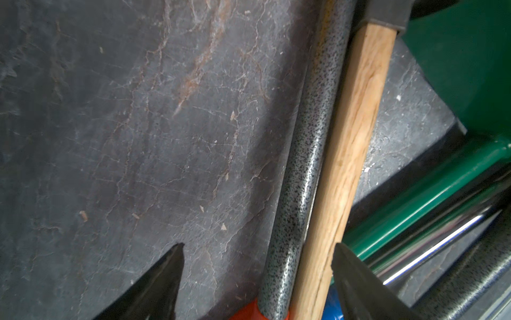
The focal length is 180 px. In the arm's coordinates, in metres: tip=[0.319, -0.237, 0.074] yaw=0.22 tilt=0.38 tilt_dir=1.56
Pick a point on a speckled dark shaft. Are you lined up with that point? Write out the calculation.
Speckled dark shaft: at (334, 26)
Spot straight below the gripper: (250, 210)
Gap right in the picture ≈ 0.055 m
Gap up in the picture ≈ 0.127 m
Picture right, in the arm's axes = (cos(yaw), sin(yaw)) = (cos(0.22), sin(0.22)) = (0.976, 0.218)
Picture up, in the arm's axes = (-sin(yaw), cos(yaw)) = (-0.218, 0.976)
Move = gap right · picture right + gap up · picture up = 0.055 · (0.976, 0.218) + 0.127 · (-0.218, 0.976) = (0.026, 0.136) m
Target = tip + move = (0.319, -0.237) + (0.026, 0.136) = (0.345, -0.101) m
Length of the move = √(0.026² + 0.136²) = 0.138 m
Lined up (within 0.02 m)? 0.138 ≥ 0.02, so no
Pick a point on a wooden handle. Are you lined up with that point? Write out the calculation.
Wooden handle: at (375, 38)
Spot straight below the gripper: (250, 210)
Gap right in the picture ≈ 0.083 m
Gap up in the picture ≈ 0.121 m
Picture right, in the arm's axes = (cos(yaw), sin(yaw)) = (cos(0.22), sin(0.22)) = (0.976, 0.218)
Picture up, in the arm's axes = (-sin(yaw), cos(yaw)) = (-0.218, 0.976)
Move = gap right · picture right + gap up · picture up = 0.083 · (0.976, 0.218) + 0.121 · (-0.218, 0.976) = (0.055, 0.136) m
Target = tip + move = (0.319, -0.237) + (0.055, 0.136) = (0.374, -0.101) m
Length of the move = √(0.055² + 0.136²) = 0.147 m
Lined up (within 0.02 m)? 0.147 ≥ 0.02, so no
